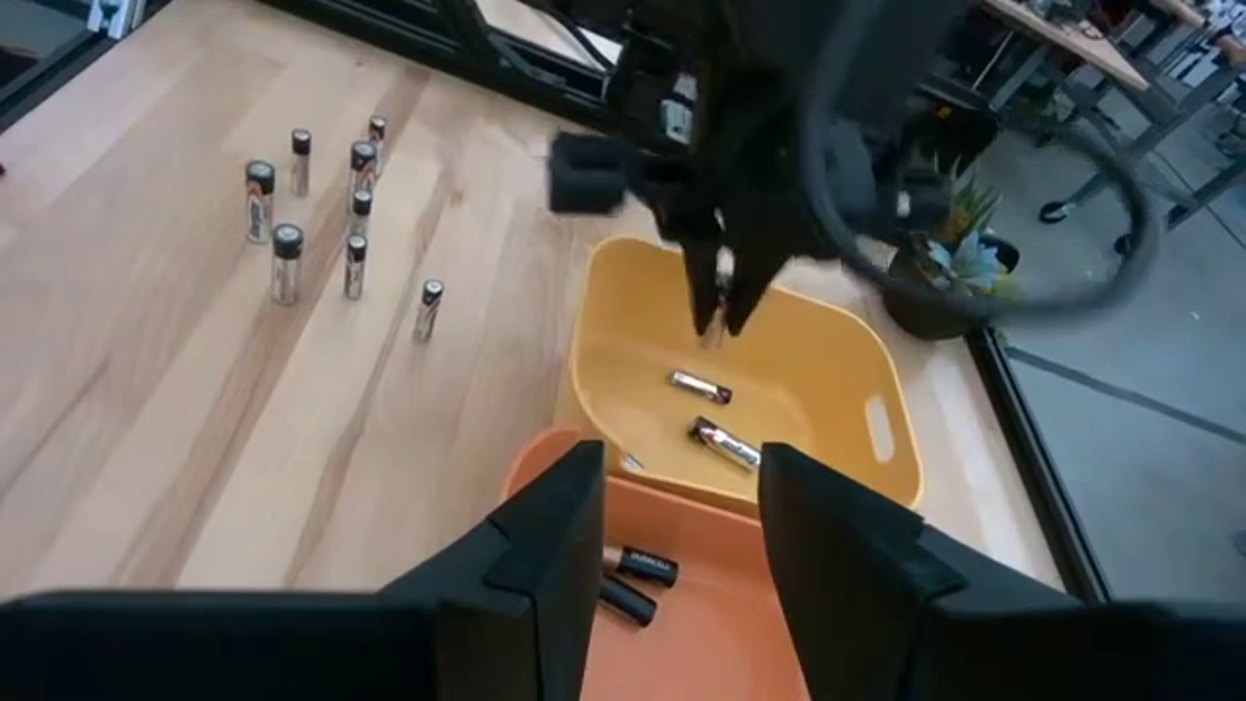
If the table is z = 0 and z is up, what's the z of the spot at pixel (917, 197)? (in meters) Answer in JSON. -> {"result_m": 0.191}
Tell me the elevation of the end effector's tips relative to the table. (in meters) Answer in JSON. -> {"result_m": 0.213}
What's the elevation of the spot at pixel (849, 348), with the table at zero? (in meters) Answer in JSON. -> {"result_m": 0.065}
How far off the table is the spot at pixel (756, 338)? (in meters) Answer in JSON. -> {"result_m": 0.038}
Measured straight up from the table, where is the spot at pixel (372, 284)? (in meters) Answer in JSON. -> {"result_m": 0.000}
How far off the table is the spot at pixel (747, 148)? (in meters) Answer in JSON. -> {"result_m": 0.197}
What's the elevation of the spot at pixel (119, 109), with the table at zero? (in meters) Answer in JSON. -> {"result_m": 0.000}
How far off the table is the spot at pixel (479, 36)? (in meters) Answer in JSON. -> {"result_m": 0.036}
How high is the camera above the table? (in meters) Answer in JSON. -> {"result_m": 0.298}
